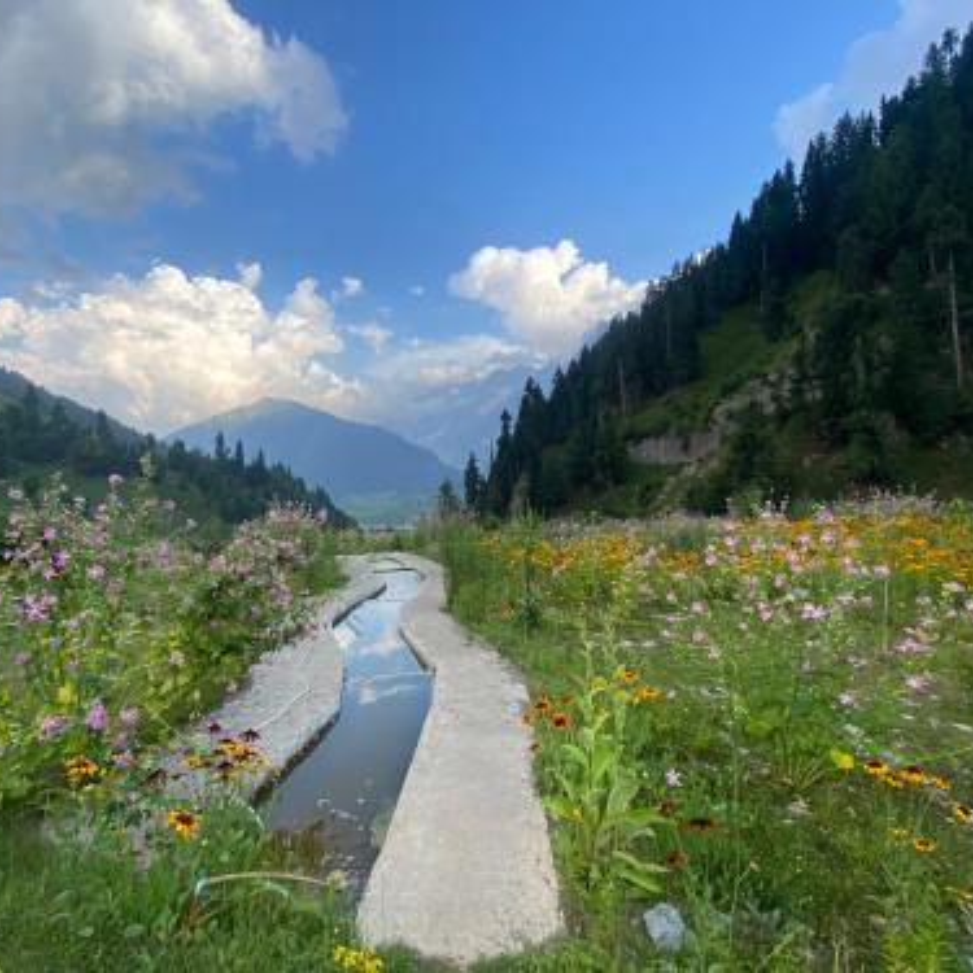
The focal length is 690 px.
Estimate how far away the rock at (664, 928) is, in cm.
292.2
